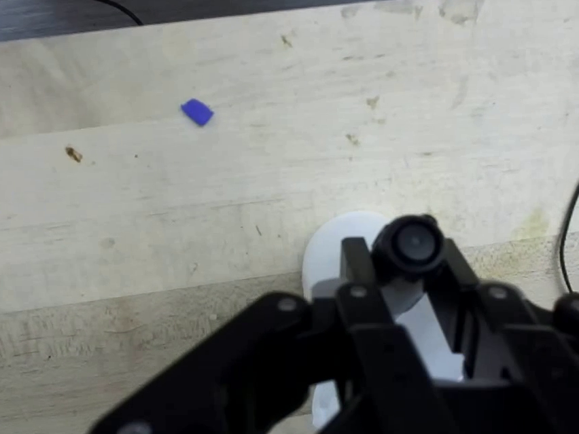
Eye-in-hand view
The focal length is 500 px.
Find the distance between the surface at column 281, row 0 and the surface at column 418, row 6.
Close to 95.5 centimetres.
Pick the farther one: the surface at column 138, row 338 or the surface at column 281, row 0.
Probably the surface at column 281, row 0.
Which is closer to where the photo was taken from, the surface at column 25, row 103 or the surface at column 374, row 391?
I'd say the surface at column 374, row 391.
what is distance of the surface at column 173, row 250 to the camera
Depth: 27.2 centimetres.
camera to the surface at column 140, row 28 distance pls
About 24.4 centimetres from the camera.
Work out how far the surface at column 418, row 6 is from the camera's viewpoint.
24.8 centimetres or so.
